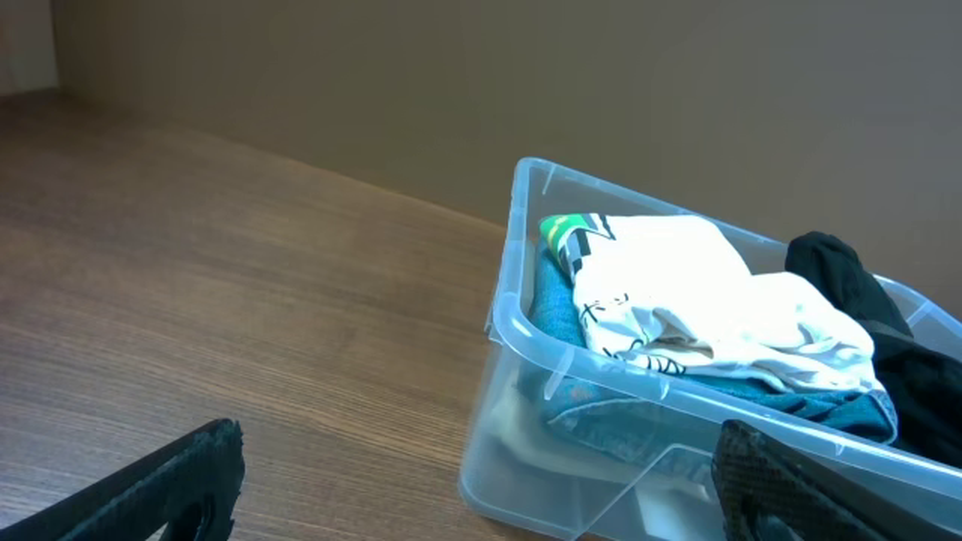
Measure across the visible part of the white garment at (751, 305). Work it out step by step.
Real size ≈ 15.0 cm
Opposite edges: (574, 280), (852, 320)
Size in the image = √((852 - 574)² + (320 - 280)²) = 281 px
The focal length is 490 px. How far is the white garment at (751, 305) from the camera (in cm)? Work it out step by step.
Depth = focal length × real size / size in the image = 490 × 15.0 / 281 = 26.2 cm
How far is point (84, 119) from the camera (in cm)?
53.7
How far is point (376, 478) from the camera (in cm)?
27.4
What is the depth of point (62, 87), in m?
0.586
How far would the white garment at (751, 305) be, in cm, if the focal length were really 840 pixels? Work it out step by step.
Depth = focal length × real size / size in the image = 840 × 15.0 / 281 = 44.8 cm
